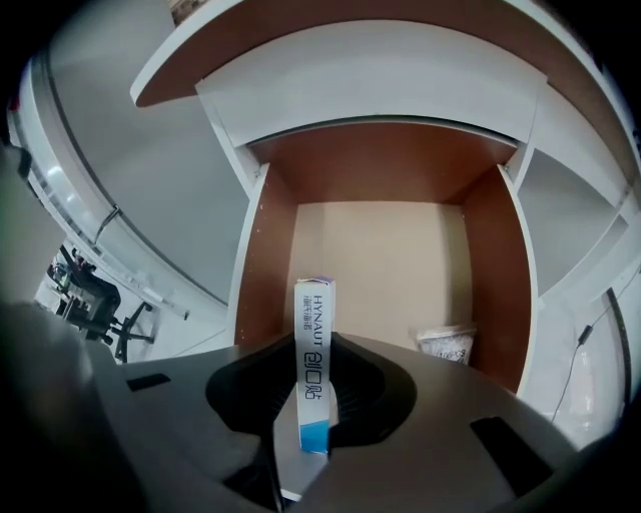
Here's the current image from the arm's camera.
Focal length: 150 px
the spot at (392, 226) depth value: 19.1 cm
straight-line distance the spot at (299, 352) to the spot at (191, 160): 62.1 cm
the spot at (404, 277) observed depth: 17.1 cm
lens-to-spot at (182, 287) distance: 38.6 cm
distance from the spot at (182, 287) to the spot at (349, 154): 56.9 cm
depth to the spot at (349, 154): 13.8 cm
